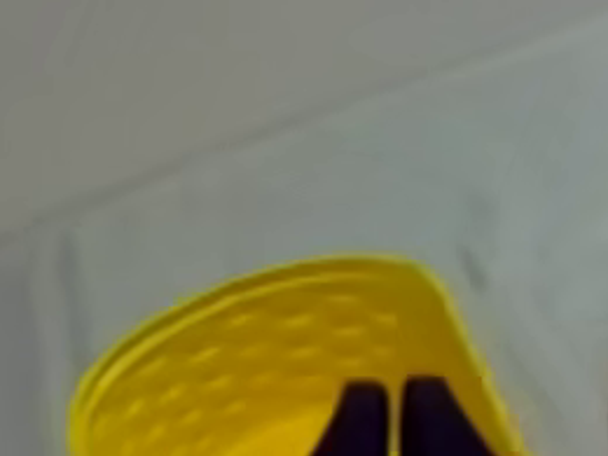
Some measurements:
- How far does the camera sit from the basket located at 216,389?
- 49.0 centimeters
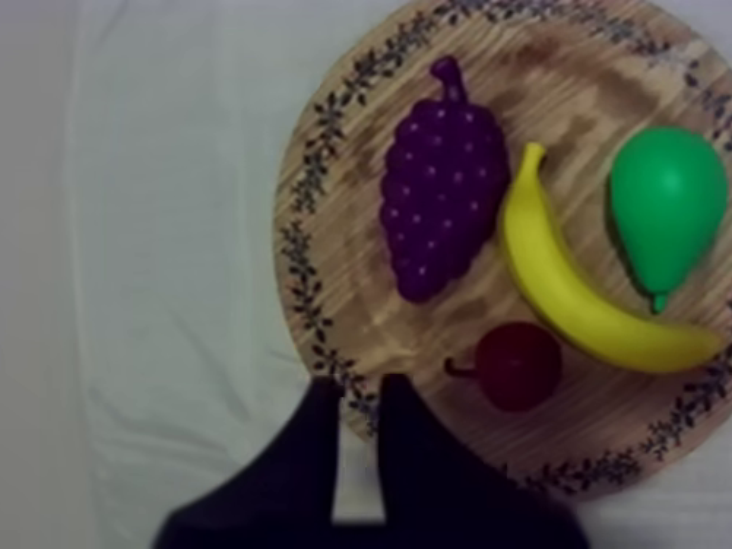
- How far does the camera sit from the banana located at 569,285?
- 28.5 centimeters
